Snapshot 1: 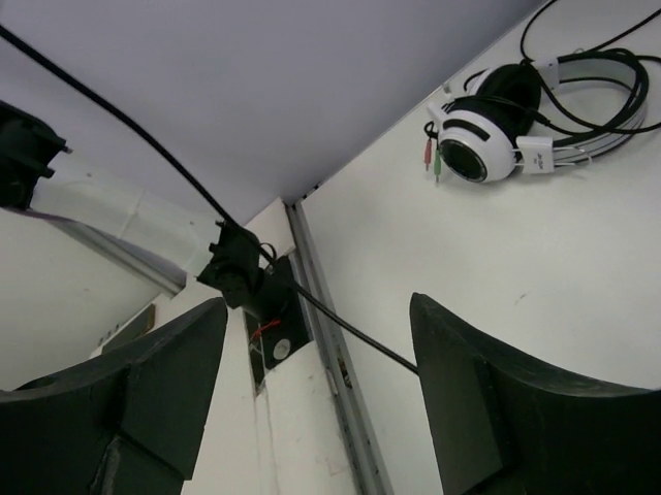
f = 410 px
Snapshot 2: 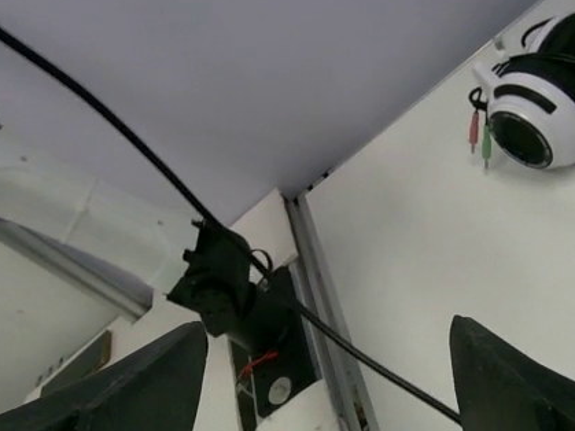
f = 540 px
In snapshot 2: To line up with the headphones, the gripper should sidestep right.
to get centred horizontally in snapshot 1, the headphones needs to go left.
